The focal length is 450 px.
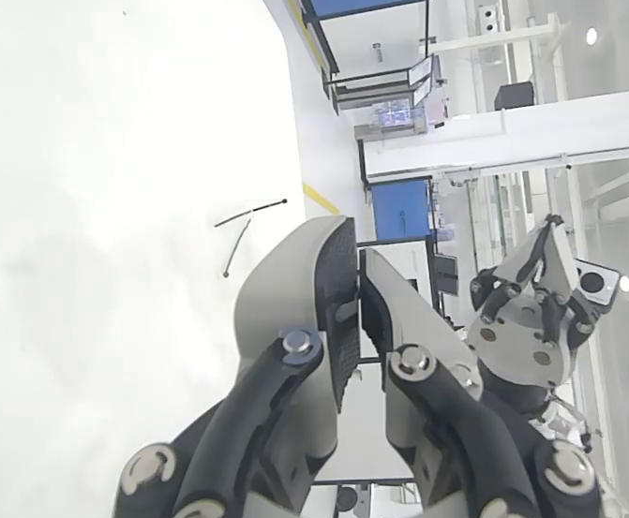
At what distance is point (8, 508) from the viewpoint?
0.201 metres

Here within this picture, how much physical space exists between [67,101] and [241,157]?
25.4cm

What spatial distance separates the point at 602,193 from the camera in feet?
12.777

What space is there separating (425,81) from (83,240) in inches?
152.91

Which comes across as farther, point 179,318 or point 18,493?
point 179,318

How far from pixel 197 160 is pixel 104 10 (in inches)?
5.45

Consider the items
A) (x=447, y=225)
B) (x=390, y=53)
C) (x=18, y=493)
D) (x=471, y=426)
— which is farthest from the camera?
(x=447, y=225)

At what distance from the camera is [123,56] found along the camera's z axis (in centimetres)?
30.6

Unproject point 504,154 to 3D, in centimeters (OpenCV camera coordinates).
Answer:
(153.4, -84.4, 328.7)

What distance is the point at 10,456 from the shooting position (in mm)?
205

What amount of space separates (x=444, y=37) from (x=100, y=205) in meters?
4.617

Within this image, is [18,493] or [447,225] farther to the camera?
[447,225]

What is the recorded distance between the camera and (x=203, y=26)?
0.429m

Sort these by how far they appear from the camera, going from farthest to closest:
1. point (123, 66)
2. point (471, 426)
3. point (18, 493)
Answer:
point (123, 66), point (18, 493), point (471, 426)

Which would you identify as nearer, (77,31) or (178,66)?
(77,31)

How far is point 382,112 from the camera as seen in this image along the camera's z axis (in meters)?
4.031

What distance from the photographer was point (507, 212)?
448.8cm

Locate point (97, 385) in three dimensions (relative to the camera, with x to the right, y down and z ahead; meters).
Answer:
(-0.125, 0.073, 0.260)

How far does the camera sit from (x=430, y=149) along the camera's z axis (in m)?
3.682

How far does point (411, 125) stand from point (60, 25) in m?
3.940

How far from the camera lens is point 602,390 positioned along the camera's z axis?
4119 millimetres

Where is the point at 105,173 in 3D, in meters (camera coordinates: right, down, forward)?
(-0.132, -0.054, 0.283)

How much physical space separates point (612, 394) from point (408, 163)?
10.151 feet
